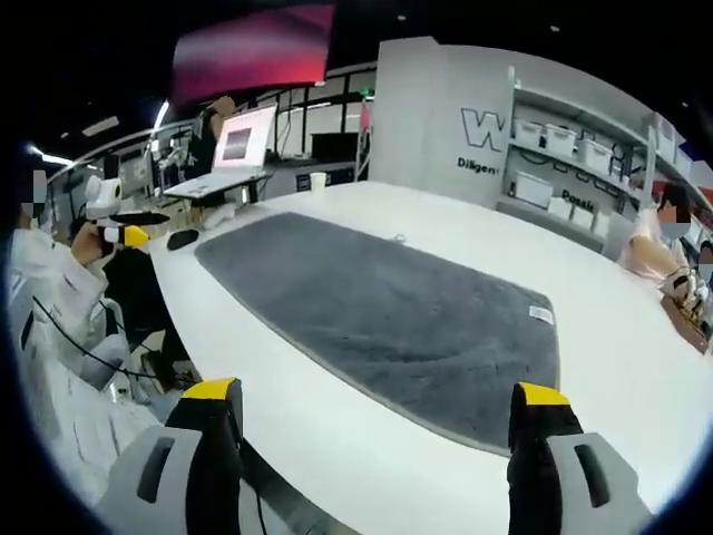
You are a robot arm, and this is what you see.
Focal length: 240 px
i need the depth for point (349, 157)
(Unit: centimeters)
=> 303.7 centimeters
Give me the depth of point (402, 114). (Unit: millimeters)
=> 2380 millimeters
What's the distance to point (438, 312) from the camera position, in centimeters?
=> 32.5 centimeters
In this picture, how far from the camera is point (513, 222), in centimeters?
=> 85.2 centimeters
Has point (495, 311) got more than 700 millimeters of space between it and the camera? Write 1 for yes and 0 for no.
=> 0
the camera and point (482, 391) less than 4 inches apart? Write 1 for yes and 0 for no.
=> 0
